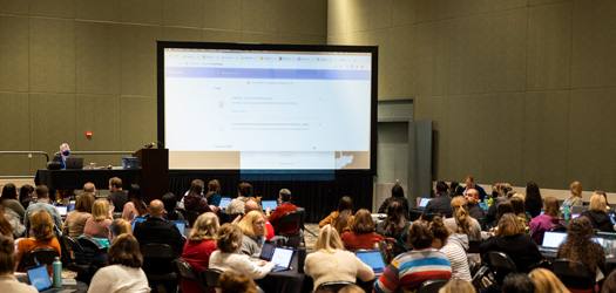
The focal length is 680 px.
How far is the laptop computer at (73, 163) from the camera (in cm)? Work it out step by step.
Edge pixels: (65, 162), (83, 162)
Physical size ~ 31.3 cm
Apparent size = 83 - 65 = 18 px
Depth = focal length * physical size / apparent size = 680 * 31.3 / 18 = 1182.4 cm
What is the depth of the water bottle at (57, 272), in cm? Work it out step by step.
Edge pixels: (57, 257), (56, 288)
Physical size ~ 23.7 cm
Apparent size = sqrt((57 - 56)**2 + (288 - 257)**2) = 31 px
Depth = focal length * physical size / apparent size = 680 * 23.7 / 31 = 519.9 cm
